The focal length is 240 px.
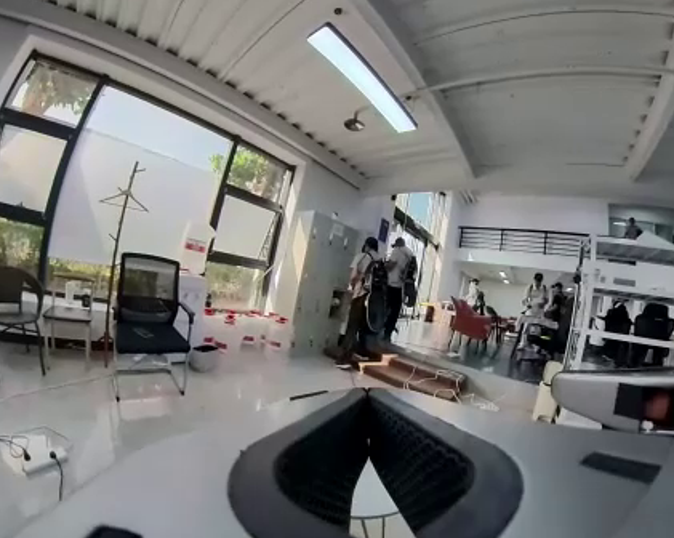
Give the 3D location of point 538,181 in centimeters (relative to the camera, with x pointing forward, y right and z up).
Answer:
(216.3, 231.3, 104.6)

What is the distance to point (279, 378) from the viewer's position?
7.163 ft

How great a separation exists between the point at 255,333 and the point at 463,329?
308.3cm

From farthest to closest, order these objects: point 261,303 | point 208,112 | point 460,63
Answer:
point 261,303 > point 208,112 > point 460,63

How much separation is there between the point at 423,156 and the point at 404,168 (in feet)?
1.677

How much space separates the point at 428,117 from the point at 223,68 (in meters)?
2.124

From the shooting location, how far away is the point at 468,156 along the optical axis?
2.379 meters

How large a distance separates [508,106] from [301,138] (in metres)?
2.414

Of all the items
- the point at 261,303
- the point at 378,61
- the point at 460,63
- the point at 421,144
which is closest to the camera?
the point at 460,63

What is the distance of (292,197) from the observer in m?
3.264

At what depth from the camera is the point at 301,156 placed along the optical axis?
314.7 cm

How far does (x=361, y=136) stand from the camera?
2824mm

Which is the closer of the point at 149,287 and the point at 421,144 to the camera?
the point at 149,287

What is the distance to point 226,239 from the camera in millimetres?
2846

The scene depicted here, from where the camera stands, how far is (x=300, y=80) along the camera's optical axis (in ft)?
6.628

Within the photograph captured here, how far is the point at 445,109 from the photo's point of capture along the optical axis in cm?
182.2

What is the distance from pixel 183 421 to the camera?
1232 millimetres

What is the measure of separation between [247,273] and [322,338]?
1314mm

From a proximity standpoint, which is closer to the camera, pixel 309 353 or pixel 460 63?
pixel 460 63

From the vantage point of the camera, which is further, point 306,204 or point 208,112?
point 306,204

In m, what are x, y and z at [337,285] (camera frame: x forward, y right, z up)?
(3.232, -0.003, -0.227)

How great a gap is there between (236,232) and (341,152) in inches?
73.28

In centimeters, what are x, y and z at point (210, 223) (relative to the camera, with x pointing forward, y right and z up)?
(265.6, -147.2, 53.1)
